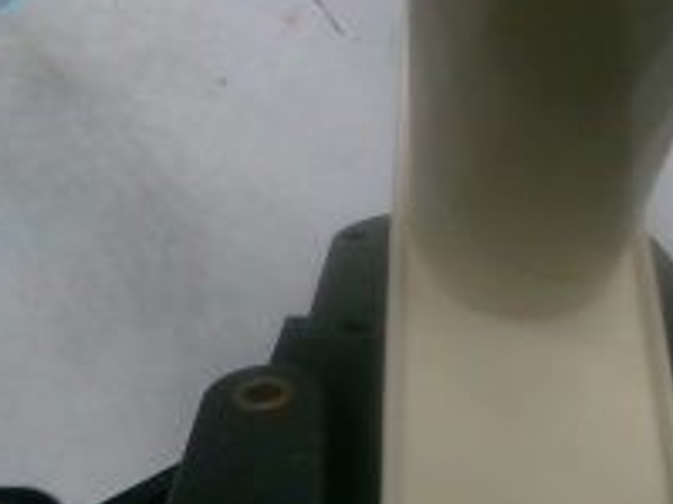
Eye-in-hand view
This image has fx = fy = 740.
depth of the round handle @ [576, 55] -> That's 57 millimetres.
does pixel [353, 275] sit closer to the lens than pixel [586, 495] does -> No
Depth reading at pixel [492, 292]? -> 81 millimetres.
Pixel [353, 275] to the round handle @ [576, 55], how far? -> ~44 millimetres
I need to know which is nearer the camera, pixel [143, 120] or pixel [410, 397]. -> Pixel [410, 397] is closest.
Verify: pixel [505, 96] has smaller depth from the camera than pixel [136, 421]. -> Yes
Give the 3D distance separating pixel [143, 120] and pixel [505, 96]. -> Best guess: 194 millimetres.
